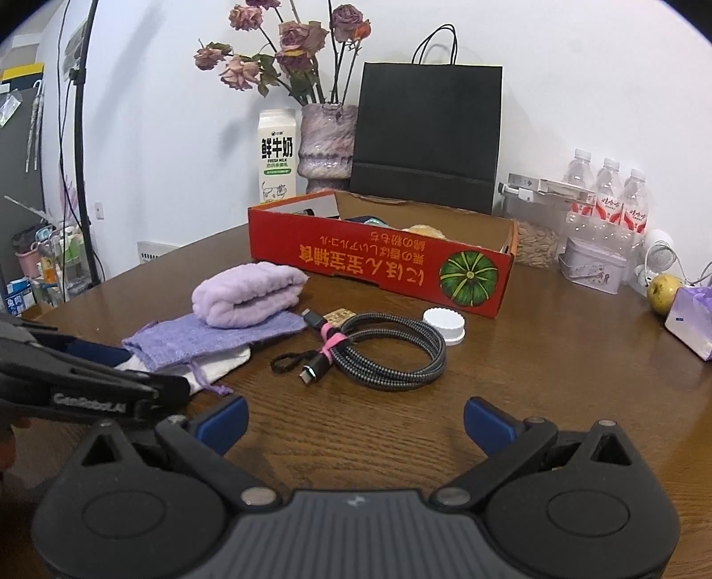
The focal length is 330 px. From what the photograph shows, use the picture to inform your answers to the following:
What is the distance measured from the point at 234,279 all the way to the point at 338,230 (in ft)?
0.456

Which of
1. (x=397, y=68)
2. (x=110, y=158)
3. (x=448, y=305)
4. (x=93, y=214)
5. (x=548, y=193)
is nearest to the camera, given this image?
(x=448, y=305)

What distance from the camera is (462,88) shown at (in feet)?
1.342

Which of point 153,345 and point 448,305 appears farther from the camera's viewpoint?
point 448,305

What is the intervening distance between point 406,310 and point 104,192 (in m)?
1.502

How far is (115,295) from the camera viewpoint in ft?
1.063

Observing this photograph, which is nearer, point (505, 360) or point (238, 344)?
point (238, 344)

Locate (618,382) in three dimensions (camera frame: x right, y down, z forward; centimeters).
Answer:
(23.8, 5.5, 22.9)

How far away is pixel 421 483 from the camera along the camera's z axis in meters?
0.155

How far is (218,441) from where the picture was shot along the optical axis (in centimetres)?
10.1

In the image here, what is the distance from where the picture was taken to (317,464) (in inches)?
6.40

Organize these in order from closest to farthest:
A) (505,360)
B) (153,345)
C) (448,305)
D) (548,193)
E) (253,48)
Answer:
(153,345) → (505,360) → (448,305) → (548,193) → (253,48)

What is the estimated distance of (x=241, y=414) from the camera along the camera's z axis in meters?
0.120

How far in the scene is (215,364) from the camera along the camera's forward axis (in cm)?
21.6

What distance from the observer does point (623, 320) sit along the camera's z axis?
0.339 m

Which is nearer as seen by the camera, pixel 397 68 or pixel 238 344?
pixel 238 344

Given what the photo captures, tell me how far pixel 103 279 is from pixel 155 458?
1830mm

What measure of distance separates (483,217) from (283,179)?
0.361 meters

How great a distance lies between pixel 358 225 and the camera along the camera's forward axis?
335 mm

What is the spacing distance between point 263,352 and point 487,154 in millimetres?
434

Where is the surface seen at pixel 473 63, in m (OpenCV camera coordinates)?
(0.220, -0.491, 0.459)

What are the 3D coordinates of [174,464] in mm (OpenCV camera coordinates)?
(-48, 37, 71)

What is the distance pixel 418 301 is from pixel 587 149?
0.483m
